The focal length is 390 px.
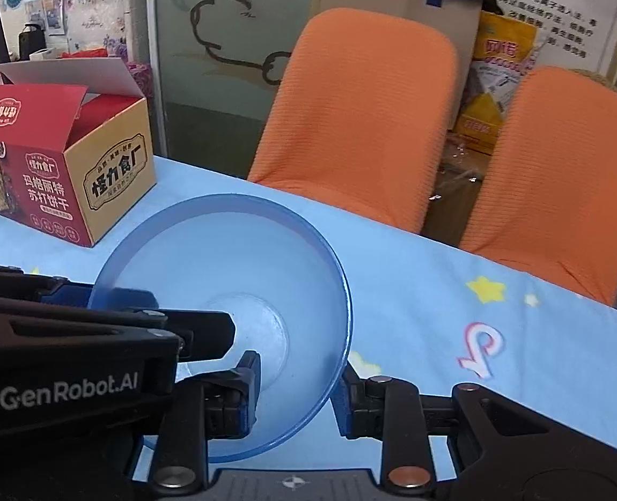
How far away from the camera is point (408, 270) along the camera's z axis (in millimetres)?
371

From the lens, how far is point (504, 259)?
0.772 m

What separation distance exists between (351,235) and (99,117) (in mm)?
276

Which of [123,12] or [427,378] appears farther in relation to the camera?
[123,12]

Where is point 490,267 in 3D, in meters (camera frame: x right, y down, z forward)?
(0.187, 0.016, 0.383)

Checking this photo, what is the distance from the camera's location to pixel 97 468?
5.2cm

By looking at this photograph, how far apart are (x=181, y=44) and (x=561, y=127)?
1.404 metres

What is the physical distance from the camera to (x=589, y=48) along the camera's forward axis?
0.847m

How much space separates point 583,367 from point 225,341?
335mm

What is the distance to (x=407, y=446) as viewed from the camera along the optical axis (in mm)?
65

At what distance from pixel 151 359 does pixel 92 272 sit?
302 millimetres

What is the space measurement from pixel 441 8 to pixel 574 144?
1.576 feet

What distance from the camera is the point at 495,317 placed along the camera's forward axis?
0.335 metres

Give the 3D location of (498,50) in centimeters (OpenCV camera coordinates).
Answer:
(52.4, -55.2, 91.4)

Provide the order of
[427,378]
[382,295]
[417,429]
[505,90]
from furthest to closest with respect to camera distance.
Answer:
[505,90]
[382,295]
[427,378]
[417,429]

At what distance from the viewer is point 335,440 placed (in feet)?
0.813

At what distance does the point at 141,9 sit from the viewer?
1377mm

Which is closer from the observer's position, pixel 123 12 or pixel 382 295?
pixel 382 295

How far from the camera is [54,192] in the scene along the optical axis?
0.319 metres

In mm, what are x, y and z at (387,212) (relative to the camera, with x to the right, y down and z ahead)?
(159, -78, 801)

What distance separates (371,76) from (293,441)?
27.19 inches

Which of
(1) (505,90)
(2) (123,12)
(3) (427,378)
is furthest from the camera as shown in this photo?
(2) (123,12)
